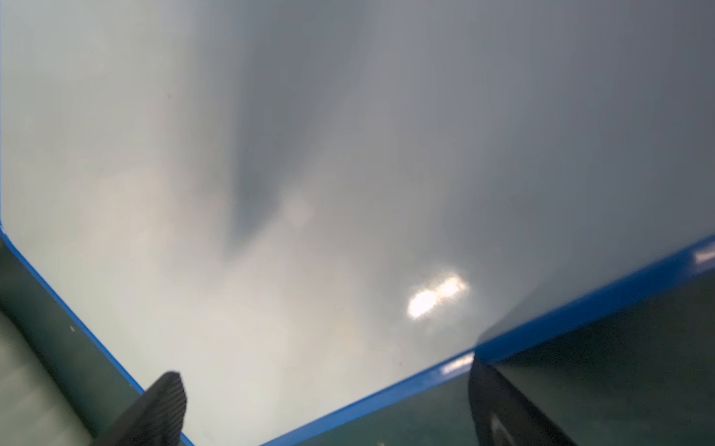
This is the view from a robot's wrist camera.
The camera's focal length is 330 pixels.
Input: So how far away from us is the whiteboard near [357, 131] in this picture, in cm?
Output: 9.2 cm
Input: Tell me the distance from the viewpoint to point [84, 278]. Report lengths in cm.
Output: 18.4 cm
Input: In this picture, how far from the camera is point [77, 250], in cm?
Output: 17.3 cm
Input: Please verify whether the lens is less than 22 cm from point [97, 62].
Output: yes
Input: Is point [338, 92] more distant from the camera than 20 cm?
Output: no
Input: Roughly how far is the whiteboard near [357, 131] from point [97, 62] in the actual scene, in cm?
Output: 10.7 cm
